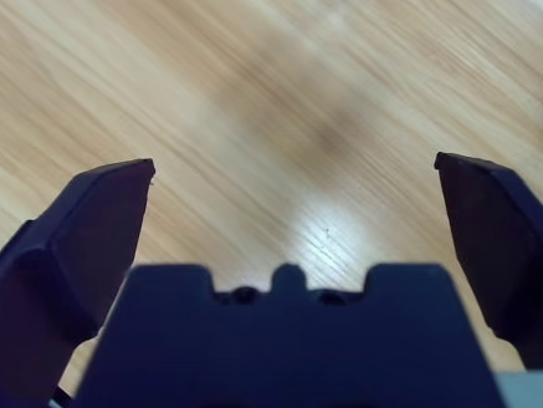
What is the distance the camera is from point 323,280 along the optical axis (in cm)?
29.4

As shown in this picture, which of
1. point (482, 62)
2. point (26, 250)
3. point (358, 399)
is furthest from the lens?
point (482, 62)

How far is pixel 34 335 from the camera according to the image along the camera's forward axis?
7.7 cm

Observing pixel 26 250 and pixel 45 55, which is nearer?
pixel 26 250

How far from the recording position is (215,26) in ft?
0.944

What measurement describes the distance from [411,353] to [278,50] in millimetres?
279

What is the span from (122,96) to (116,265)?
23.0 centimetres

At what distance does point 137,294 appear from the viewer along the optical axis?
0.183 ft

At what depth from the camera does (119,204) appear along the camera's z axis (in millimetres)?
103

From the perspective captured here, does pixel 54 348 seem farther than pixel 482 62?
No

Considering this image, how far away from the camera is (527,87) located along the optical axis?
27.9 centimetres

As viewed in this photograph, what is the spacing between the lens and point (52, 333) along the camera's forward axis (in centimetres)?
8.4

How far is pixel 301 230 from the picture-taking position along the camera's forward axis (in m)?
0.293

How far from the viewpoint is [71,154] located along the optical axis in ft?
0.975

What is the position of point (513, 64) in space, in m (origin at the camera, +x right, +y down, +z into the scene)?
(0.193, -0.111, 0.279)

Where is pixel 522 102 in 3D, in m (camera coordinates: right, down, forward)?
(0.200, -0.081, 0.280)

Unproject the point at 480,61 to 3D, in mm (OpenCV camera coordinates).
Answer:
(166, -113, 280)

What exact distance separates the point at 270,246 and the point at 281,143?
0.082m

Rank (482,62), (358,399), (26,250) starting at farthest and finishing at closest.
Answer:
(482,62) → (26,250) → (358,399)

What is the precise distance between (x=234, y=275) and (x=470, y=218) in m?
0.221

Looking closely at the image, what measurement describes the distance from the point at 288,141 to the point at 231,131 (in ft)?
0.151

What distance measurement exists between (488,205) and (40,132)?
32.0 cm

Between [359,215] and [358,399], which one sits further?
[359,215]
